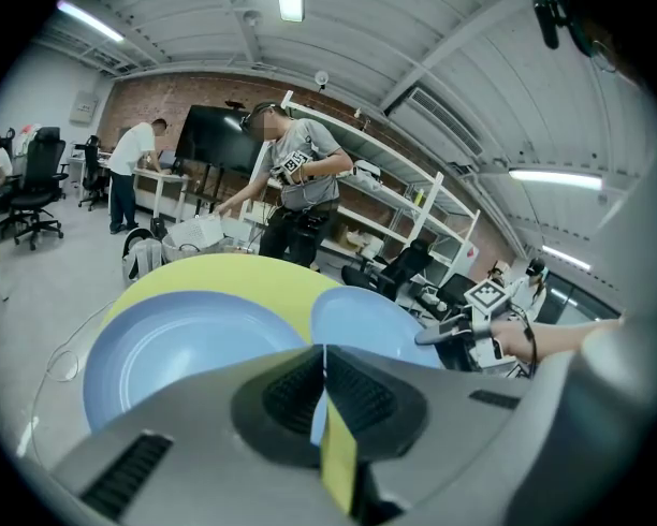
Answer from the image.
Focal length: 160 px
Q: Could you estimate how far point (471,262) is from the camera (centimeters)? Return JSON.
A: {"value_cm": 220.5}
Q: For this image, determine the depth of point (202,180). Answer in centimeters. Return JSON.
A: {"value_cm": 157.6}
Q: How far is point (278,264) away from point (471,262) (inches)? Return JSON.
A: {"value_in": 120.7}
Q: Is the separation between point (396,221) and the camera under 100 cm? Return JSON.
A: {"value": false}
